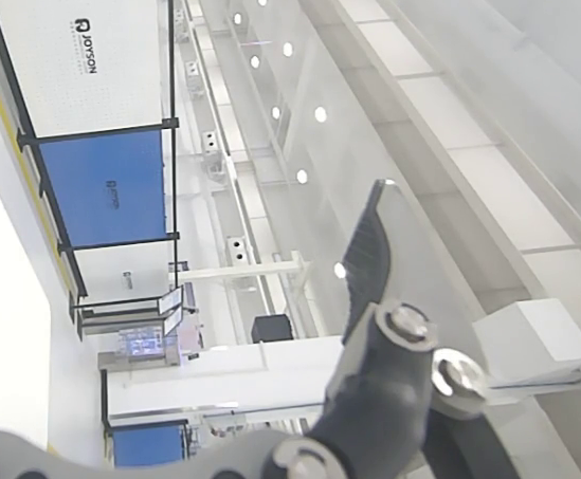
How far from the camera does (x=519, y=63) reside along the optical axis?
3836 mm

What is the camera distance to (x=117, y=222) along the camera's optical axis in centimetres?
312.5

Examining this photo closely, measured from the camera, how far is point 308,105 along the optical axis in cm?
562.2

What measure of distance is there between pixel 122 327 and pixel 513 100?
326.1cm

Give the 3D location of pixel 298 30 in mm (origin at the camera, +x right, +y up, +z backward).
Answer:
(141, 2372, -5523)

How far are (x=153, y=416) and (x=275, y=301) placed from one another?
2.098 metres

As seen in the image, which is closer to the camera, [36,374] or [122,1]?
[36,374]

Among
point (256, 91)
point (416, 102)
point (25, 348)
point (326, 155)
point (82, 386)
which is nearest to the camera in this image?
point (25, 348)

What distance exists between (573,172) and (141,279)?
2944 millimetres

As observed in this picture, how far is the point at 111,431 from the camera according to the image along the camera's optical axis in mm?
4143

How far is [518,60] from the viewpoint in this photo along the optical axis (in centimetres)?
384.5

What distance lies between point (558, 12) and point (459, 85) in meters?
0.819

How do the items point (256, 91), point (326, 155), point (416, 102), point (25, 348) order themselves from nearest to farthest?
point (25, 348) → point (416, 102) → point (326, 155) → point (256, 91)

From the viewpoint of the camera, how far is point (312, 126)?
5.652m

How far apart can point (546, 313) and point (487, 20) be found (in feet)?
6.913

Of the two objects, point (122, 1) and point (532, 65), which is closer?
point (122, 1)

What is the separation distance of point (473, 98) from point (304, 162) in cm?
209.6

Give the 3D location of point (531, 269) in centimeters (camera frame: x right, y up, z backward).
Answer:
(137.7, -13.6, -355.8)

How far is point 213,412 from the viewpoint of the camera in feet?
13.191

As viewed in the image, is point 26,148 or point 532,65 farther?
point 532,65

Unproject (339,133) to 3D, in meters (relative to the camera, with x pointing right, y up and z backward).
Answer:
(0.480, 1.076, -5.187)

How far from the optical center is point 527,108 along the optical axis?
385.7cm

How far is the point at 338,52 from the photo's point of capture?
200.26 inches
